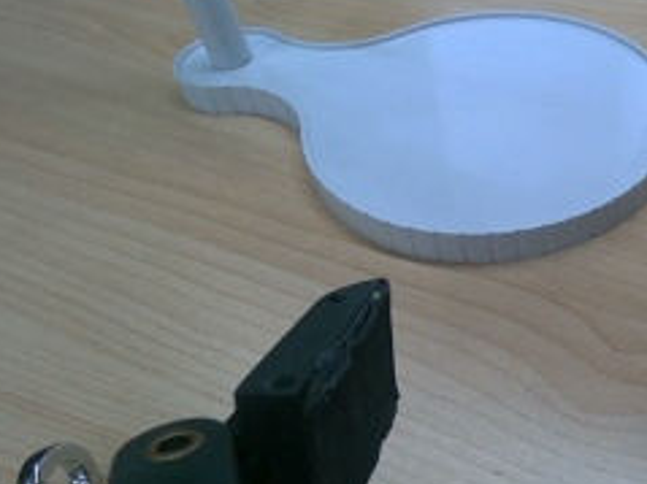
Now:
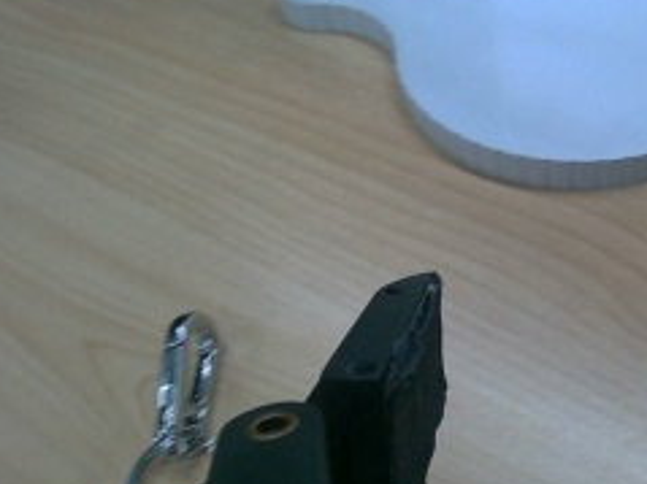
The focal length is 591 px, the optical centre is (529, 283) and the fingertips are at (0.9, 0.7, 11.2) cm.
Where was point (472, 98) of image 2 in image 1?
[382, 174]
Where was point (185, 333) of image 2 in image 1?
[42, 473]
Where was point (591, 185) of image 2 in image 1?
[512, 256]
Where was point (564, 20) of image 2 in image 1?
[477, 86]
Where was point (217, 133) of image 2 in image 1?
[108, 230]
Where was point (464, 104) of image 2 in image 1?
[373, 180]
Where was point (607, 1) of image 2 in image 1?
[521, 65]
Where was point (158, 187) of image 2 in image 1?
[36, 295]
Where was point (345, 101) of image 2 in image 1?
[250, 185]
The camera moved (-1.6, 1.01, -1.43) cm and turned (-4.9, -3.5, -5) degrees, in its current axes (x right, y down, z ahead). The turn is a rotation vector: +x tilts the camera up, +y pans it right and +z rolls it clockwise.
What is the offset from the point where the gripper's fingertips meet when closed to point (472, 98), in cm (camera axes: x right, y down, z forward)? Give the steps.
Same point in image 1: (382, 174)
Lens distortion: small
With the camera's turn undone = (382, 174) rotated by (4.9, 3.5, 5) degrees = (429, 112)
Disparity in x = 429 - 472 = -43 px
Pixels from centre = 429 - 529 = -100 px
Depth = (focal length * move right - pixels from centre * move ahead) / disparity = (591 * (-1.6) - (-100) * (-1.43)) / (-43) = (-945.6 - 143) / (-43) = -1088.6 / (-43) = 25.3 cm
Right of the camera = (x - centre x) * depth / focal length = (472 - 529) * 25.3 / 591 = -2.4 cm
Down from the camera = (y - centre y) * depth / focal length = (98 - 283) * 25.3 / 591 = -7.9 cm
From the fingertips = (right, down, depth) - fingertips = (-2.4, -7.9, 25.3) - (0.9, 0.7, 11.2) = (-3.3, -8.6, 14.1) cm
Would the fingertips close on that exact spot? no
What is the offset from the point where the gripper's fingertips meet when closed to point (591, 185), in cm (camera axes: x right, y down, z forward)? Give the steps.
Same point in image 1: (512, 256)
Lens distortion: small
With the camera's turn undone = (512, 256) rotated by (4.9, 3.5, 5) degrees = (553, 205)
Disparity in x = 553 - 591 = -38 px
Pixels from centre = 553 - 529 = 24 px
Depth = (focal length * move right - pixels from centre * move ahead) / disparity = (591 * (-1.6) - 24 * (-1.43)) / (-38) = (-945.6 - (-34.32)) / (-38) = -911.28 / (-38) = 24.0 cm
Right of the camera = (x - centre x) * depth / focal length = (591 - 529) * 24.0 / 591 = 2.5 cm
Down from the camera = (y - centre y) * depth / focal length = (185 - 283) * 24.0 / 591 = -4.0 cm
From the fingertips = (right, down, depth) - fingertips = (2.5, -4.0, 24.0) - (0.9, 0.7, 11.2) = (1.6, -4.7, 12.8) cm
Would the fingertips close on that exact spot? no
